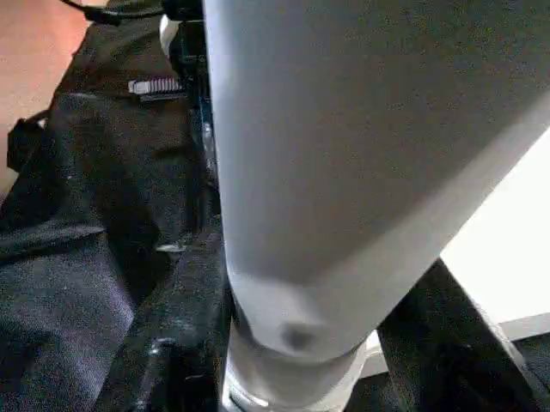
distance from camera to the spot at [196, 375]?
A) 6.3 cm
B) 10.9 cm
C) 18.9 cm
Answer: A)
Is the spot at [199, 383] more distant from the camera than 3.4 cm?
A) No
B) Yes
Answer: B)
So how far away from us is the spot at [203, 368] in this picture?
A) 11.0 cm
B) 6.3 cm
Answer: B)
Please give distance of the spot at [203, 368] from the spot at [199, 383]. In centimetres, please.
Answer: 0.3 cm.
